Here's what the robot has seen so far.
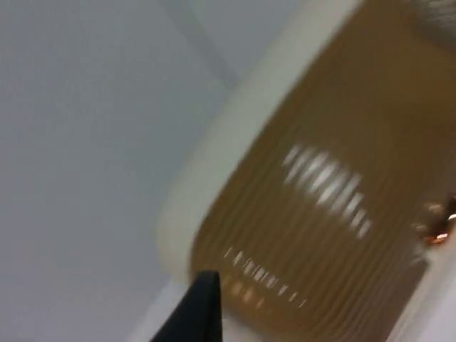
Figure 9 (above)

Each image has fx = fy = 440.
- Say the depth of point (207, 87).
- About 0.541 m
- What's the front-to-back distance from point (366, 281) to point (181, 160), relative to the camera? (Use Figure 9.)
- About 0.233 m
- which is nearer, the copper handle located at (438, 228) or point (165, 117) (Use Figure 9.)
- The copper handle located at (438, 228)
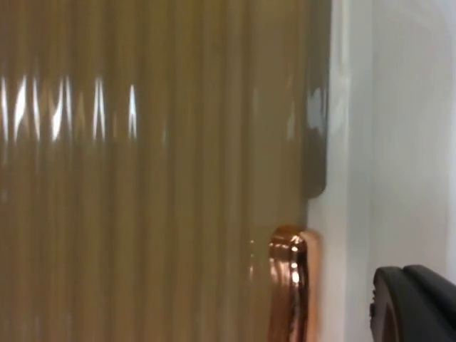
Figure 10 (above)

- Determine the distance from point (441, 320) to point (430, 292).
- About 0.012 m
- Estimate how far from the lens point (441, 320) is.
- About 0.110 m
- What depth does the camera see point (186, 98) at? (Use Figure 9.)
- About 0.533 m
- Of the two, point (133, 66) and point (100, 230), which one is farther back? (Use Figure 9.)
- Point (100, 230)
